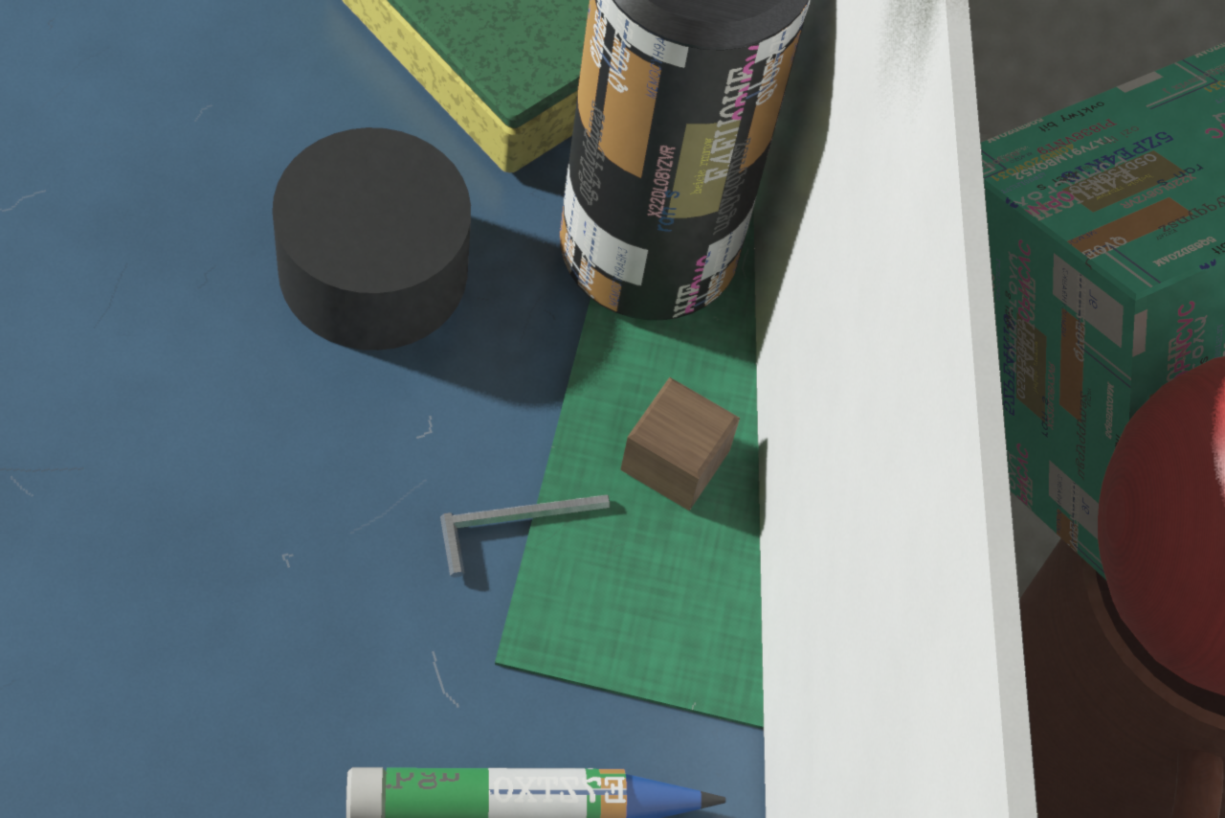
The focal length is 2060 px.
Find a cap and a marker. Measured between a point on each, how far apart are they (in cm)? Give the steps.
Cap: at (371, 238), depth ~ 56.8 cm
Marker: at (515, 794), depth ~ 51.4 cm
Offset in the image plane ~ 14.9 cm
Depth offset = 56.8 - 51.4 = 5.4 cm
Straight-line distance = sqrt(offset in the image plane**2 + depth offset**2) = sqrt(14.9**2 + 5.4**2) = 15.8 cm
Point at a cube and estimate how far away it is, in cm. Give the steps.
Position in the image: (679, 443)
Edge pixels: (652, 487), (706, 398)
Span in pixels = sqrt((706 - 652)**2 + (487 - 398)**2) = 104 px
Physical span ~ 2.9 cm
Depth = focal length * physical span / span in pixels = 2060 * 2.9 / 104 = 57.4 cm
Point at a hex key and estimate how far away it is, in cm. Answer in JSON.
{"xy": [507, 515], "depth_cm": 56.1}
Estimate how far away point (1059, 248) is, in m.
0.408
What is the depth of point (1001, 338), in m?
0.445
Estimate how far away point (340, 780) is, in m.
0.527
